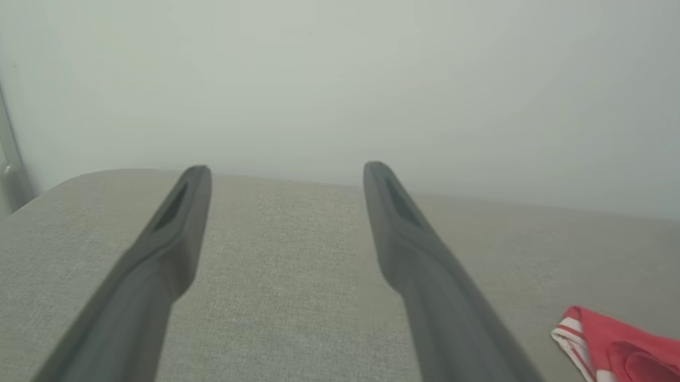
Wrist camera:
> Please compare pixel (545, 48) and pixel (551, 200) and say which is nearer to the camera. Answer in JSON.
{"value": "pixel (545, 48)"}
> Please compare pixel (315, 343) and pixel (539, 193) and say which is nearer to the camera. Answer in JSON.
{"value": "pixel (315, 343)"}
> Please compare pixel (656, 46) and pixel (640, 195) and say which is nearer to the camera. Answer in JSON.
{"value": "pixel (656, 46)"}
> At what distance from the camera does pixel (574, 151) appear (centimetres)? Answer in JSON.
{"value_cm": 65.0}
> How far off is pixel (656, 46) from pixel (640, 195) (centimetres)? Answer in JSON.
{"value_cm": 25.4}
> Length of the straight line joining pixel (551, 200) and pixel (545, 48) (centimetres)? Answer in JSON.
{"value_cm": 26.3}
